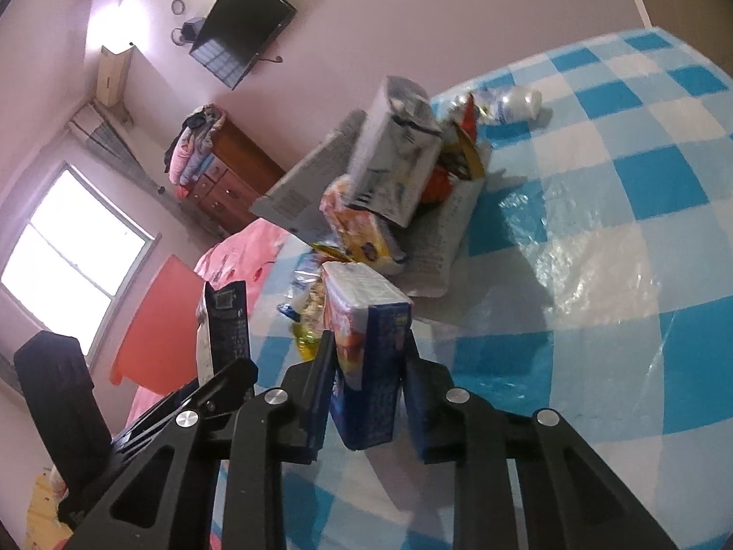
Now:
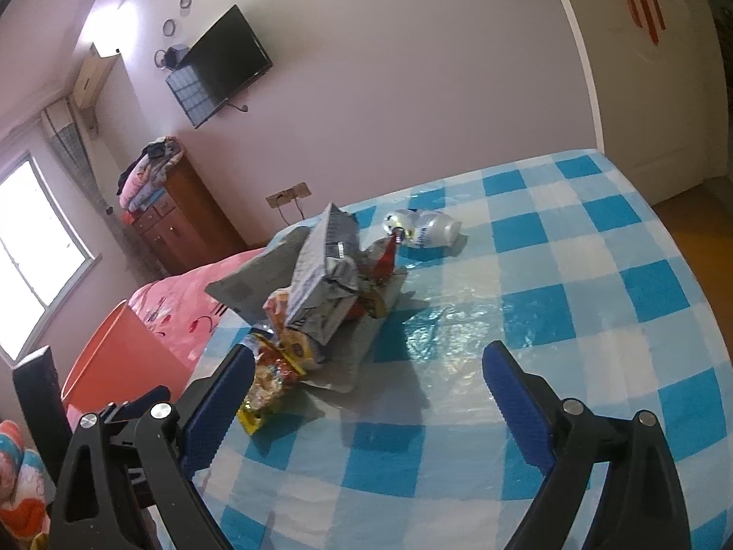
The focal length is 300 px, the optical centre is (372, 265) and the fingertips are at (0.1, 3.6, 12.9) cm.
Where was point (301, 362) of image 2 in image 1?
[376, 266]
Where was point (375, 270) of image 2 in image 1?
[456, 133]
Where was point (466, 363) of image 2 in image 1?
[589, 242]
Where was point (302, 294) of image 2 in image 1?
[366, 153]
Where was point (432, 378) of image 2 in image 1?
[550, 265]
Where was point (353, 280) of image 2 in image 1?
[432, 120]
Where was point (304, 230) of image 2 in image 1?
[359, 115]
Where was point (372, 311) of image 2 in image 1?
[463, 169]
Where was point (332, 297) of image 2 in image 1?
[407, 150]
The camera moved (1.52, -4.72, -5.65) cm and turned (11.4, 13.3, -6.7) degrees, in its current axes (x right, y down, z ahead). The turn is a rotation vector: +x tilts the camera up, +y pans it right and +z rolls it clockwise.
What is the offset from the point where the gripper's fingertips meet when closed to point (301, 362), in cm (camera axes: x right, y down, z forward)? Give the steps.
Match in image 1: (376, 266)
Lens distortion: too large to triangulate
Estimated depth ≈ 25.1 cm
Right of the camera ≈ -6.2 cm
Down from the camera ≈ 8.6 cm
From the fingertips = (right, down, depth) - fingertips = (-6.2, 8.6, 25.1) - (0.1, 3.6, 12.9) = (-6.3, 5.0, 12.2) cm
Is that point where the fingertips would close? no
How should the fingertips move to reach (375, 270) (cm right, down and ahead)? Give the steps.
Match in image 1: (456, 133)
Lens distortion: too large to triangulate
Estimated depth ≈ 26.9 cm
Right of the camera = (x - centre x) × depth / focal length = (375 - 372) × 26.9 / 300 = 0.3 cm
Down from the camera = (y - centre y) × depth / focal length = (270 - 265) × 26.9 / 300 = 0.4 cm
From the fingertips = (right, down, depth) - fingertips = (0.3, 0.4, 26.9) - (0.1, 3.6, 12.9) = (0.2, -3.2, 14.0) cm
Is that point where the fingertips would close? no
